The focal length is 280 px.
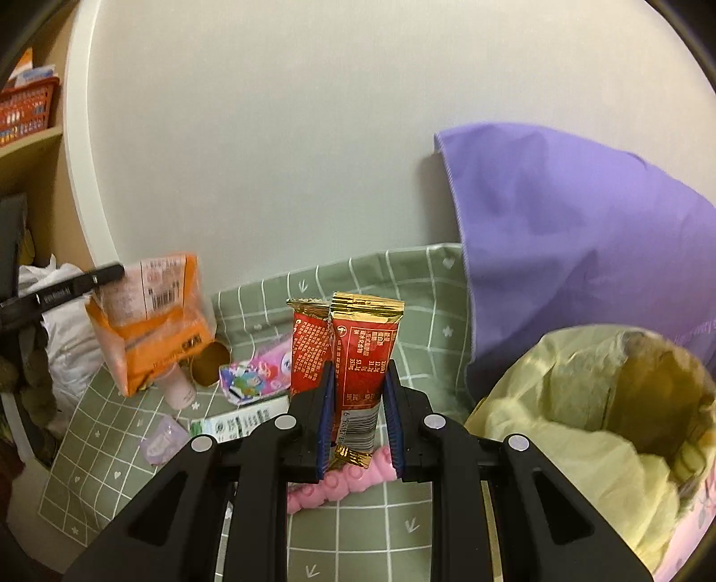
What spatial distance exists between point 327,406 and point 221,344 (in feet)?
1.050

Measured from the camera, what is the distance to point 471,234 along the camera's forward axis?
27.1cm

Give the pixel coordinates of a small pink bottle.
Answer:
(179,390)

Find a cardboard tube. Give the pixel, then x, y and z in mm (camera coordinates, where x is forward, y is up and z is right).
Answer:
(208, 363), at (340, -85, -209)

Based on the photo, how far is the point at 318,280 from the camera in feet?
1.128

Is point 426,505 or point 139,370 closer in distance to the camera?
point 426,505

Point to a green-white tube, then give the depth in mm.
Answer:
[242, 421], 259 mm

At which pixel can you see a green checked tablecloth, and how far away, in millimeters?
(358, 528), 190 millimeters

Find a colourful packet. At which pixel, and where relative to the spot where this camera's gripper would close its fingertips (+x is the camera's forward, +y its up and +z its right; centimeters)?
(260,376), offset (18.9, -5.6, -12.2)

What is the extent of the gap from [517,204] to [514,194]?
0.038ft

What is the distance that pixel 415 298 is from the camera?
1.130 ft

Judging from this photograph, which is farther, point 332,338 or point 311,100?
point 311,100

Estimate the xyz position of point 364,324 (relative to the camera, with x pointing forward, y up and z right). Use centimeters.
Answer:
(11.6, -1.0, 0.3)

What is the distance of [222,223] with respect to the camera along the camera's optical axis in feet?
1.156

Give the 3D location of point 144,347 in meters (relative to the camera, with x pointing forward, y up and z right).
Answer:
(0.238, -0.050, -0.238)

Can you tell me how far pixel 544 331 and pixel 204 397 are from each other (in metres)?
0.438

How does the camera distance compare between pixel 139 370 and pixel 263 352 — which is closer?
pixel 139 370

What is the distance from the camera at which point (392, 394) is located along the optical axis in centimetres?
10.1

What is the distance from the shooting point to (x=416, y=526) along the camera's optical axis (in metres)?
0.185

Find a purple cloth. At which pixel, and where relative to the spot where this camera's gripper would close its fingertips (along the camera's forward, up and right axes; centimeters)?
[582,233], offset (8.1, 10.7, 23.0)

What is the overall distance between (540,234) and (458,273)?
103 millimetres

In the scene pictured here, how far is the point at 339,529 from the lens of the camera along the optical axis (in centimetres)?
19.0

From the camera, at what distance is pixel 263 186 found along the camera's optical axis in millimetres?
326
